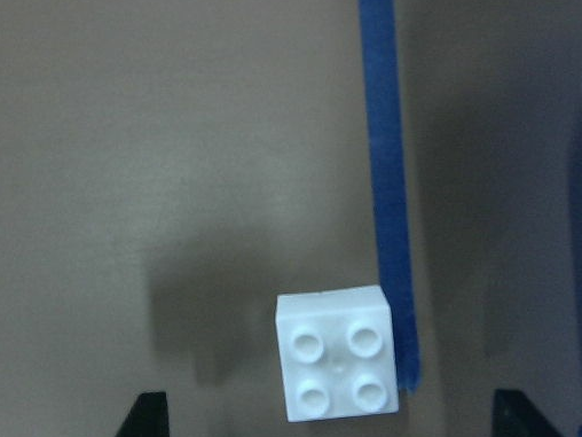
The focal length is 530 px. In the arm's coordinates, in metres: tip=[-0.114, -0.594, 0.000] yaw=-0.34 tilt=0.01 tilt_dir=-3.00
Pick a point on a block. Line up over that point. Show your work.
Block: at (337, 353)
Spot straight below the gripper: (332, 397)
Error right in the picture ≈ 0.001 m
Error up in the picture ≈ 0.017 m
Picture right, in the arm's axes = (cos(yaw), sin(yaw)) = (cos(-0.34), sin(-0.34)) = (0.943, -0.333)
Picture up, in the arm's axes = (-sin(yaw), cos(yaw)) = (0.333, 0.943)
Move = error right × picture right + error up × picture up = 0.001 × (0.943, -0.333) + 0.017 × (0.333, 0.943) = (0.007, 0.016) m
Goal = tip + move = (-0.114, -0.594) + (0.007, 0.016) = (-0.107, -0.578) m
Length of the move = √(0.007² + 0.016²) = 0.017 m
Lined up before the move (within 0.02 m)? 0.017 < 0.02, so yes
